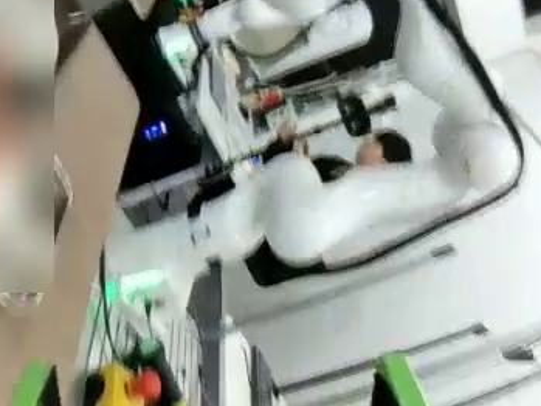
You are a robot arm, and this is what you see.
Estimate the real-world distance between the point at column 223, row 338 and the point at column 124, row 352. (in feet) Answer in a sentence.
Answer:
Between the point at column 223, row 338 and the point at column 124, row 352, the distance is 1.4ft.
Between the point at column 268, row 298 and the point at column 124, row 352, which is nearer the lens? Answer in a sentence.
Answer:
Comparing the point at column 124, row 352 and the point at column 268, row 298, the smaller distance from the camera belongs to the point at column 124, row 352.
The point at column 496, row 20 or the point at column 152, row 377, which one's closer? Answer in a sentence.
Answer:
Of the point at column 152, row 377 and the point at column 496, row 20, the lower depth value goes to the point at column 152, row 377.
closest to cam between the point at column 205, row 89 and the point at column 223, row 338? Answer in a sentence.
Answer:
Checking the point at column 205, row 89 against the point at column 223, row 338, the one with less depth is the point at column 223, row 338.
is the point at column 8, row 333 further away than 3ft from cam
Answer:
no
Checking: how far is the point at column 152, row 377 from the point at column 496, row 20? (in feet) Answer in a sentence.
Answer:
The real-world distance between the point at column 152, row 377 and the point at column 496, row 20 is approximately 15.4ft.
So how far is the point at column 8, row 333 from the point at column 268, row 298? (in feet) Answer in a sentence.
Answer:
The distance of the point at column 8, row 333 from the point at column 268, row 298 is about 9.9ft.
